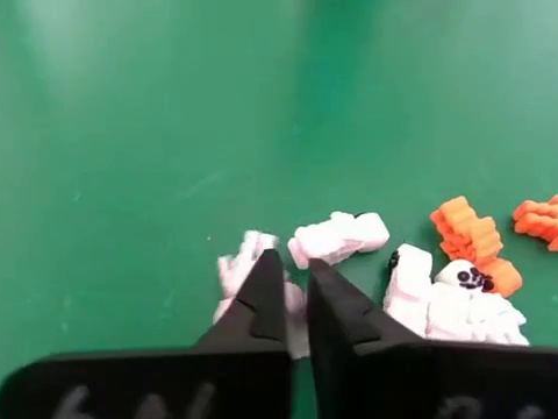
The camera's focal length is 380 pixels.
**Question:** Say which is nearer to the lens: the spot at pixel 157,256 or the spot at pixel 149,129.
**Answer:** the spot at pixel 157,256

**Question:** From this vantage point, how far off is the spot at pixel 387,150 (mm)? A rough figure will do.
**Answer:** approx. 159 mm

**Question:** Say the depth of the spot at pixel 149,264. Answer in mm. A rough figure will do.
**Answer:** approx. 119 mm

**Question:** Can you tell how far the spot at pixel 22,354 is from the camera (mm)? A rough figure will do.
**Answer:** approx. 100 mm

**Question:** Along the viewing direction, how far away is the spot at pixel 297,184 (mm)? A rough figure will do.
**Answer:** approx. 144 mm

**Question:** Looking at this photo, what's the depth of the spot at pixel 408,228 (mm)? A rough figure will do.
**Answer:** approx. 139 mm

